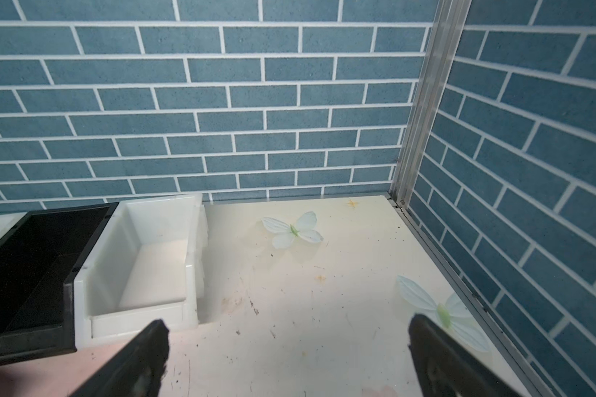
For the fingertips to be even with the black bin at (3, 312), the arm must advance 13.8 centimeters.
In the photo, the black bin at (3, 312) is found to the left of the gripper.
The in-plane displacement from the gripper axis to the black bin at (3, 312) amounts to 34.1 centimeters to the left and 17.3 centimeters down.
